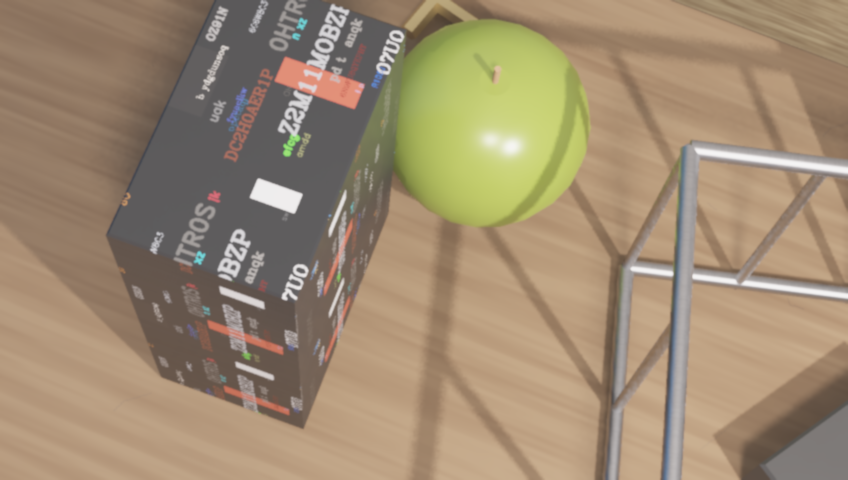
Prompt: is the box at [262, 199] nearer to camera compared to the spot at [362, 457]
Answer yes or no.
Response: yes

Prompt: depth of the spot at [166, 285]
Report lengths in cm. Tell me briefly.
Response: Roughly 48.2 centimetres.

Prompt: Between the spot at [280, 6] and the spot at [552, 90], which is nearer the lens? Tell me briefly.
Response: The spot at [280, 6] is the nearer one.

